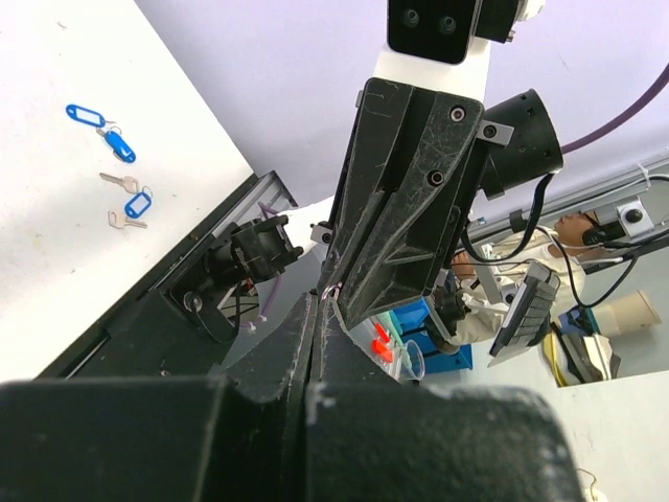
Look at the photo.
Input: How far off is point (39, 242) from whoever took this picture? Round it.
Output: Point (39, 242) sits about 43 centimetres away.
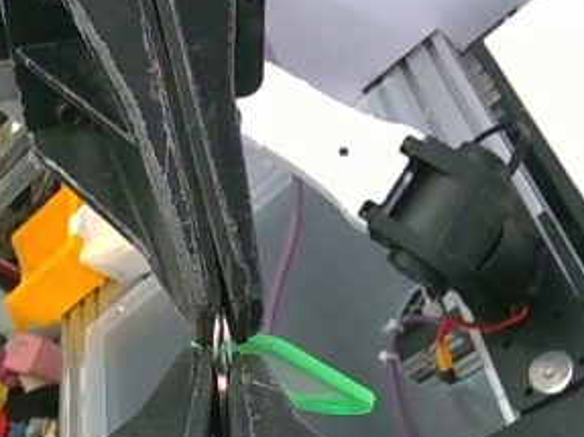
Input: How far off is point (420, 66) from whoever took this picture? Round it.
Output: Point (420, 66) sits about 78 centimetres away.
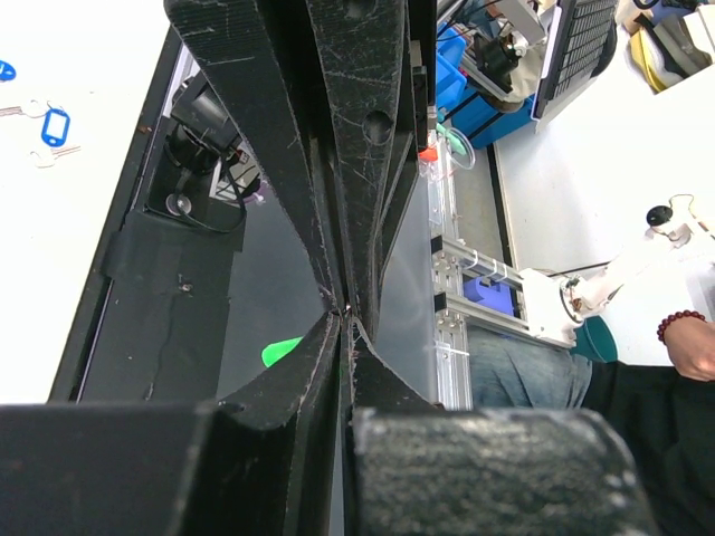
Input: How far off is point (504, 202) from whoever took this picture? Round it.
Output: Point (504, 202) sits about 263 centimetres away.
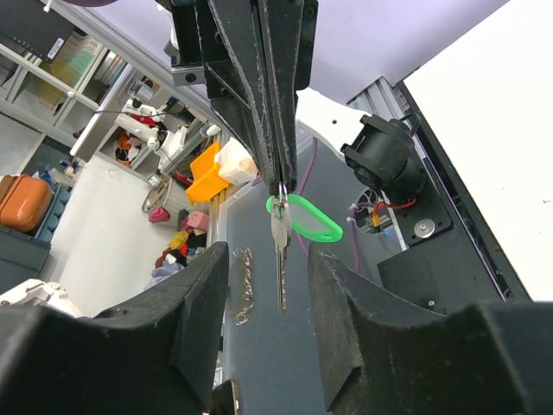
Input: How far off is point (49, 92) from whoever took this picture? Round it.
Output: Point (49, 92) sits about 248 centimetres away.
